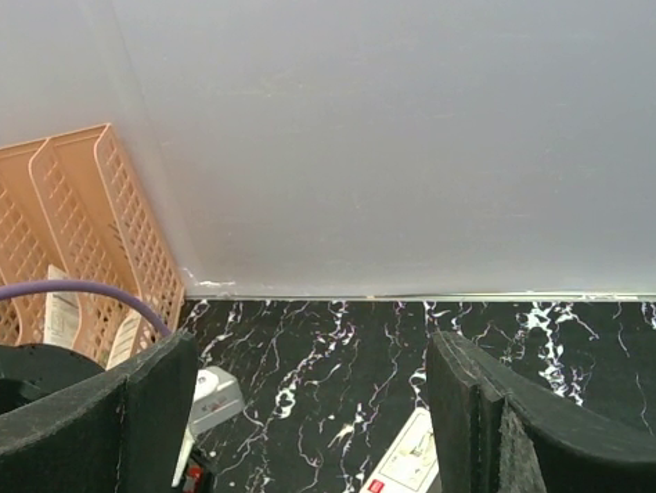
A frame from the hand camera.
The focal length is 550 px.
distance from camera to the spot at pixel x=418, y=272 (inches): 29.0
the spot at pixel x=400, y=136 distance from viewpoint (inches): 25.2
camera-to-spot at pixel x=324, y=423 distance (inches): 23.2
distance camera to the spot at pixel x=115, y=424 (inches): 3.6
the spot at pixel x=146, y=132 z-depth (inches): 28.4
